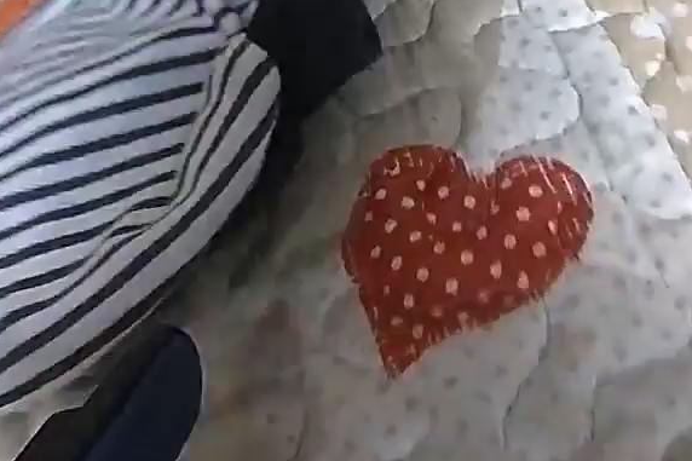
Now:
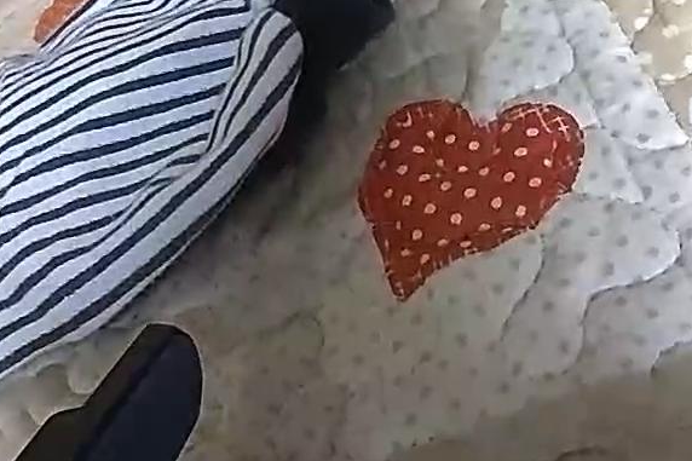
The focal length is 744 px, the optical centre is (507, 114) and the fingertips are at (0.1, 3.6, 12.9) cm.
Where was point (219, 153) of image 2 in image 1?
[190, 206]
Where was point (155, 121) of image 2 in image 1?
[116, 155]
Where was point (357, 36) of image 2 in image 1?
[339, 71]
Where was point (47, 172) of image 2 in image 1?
[0, 211]
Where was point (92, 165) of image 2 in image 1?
[49, 204]
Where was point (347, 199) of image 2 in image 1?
[328, 253]
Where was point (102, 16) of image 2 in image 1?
[59, 24]
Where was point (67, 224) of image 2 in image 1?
[23, 272]
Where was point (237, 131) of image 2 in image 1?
[210, 181]
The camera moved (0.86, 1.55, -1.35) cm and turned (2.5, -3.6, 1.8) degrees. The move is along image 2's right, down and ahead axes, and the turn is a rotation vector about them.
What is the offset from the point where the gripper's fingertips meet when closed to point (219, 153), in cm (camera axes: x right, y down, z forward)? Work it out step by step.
Match in image 1: (190, 206)
Lens distortion: large, but it has little effect on this depth
Corrected for the turn = (190, 206) rotated by (-2.5, 3.6, -1.8) degrees = (245, 246)
Parallax in y = 246 − 153 = 93 px
Pixels from centre = 246 − 114 = 132 px
Depth = (focal length × move down − pixels from centre × move ahead) ÷ parallax = (744 × 1.55 − 132 × (-1.35)) ÷ 93 = (1153.2 − (-178.2)) ÷ 93 = 1331.4 ÷ 93 = 14.3 cm
Right of the camera ≈ -5.8 cm
Down from the camera ≈ 0.8 cm
Offset = (right, down, depth) − fingertips = (-5.8, 0.8, 14.3) − (0.1, 3.6, 12.9) = (-5.9, -2.8, 1.4) cm
Between the fingers? no
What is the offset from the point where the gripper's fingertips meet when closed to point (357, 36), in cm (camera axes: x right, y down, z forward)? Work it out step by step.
Match in image 1: (339, 71)
Lens distortion: small
Corrected for the turn = (339, 71) rotated by (-2.5, 3.6, -1.8) degrees = (387, 108)
Parallax in y = 108 − 36 = 72 px
Pixels from centre = 108 − 114 = -6 px
Depth = (focal length × move down − pixels from centre × move ahead) ÷ parallax = (744 × 1.55 − (-6) × (-1.35)) ÷ 72 = (1153.2 − 8.1) ÷ 72 = 1145.1 ÷ 72 = 15.9 cm
Right of the camera = (x − centre x) × depth ÷ focal length = (357 − 507) × 15.9 ÷ 744 = -3.2 cm
Down from the camera = (y − centre y) × depth ÷ focal length = (36 − 114) × 15.9 ÷ 744 = -1.7 cm
Offset = (right, down, depth) − fingertips = (-3.2, -1.7, 15.9) − (0.1, 3.6, 12.9) = (-3.3, -5.3, 3.0) cm
Between the fingers? no
